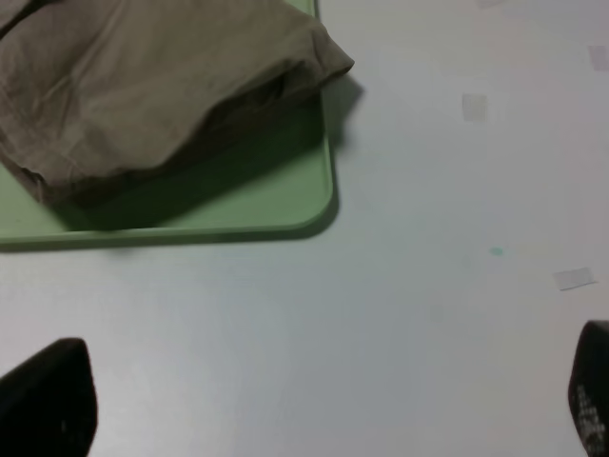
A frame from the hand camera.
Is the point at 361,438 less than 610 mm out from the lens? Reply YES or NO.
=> YES
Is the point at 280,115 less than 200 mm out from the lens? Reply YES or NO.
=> NO
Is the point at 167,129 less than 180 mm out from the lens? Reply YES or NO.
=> NO
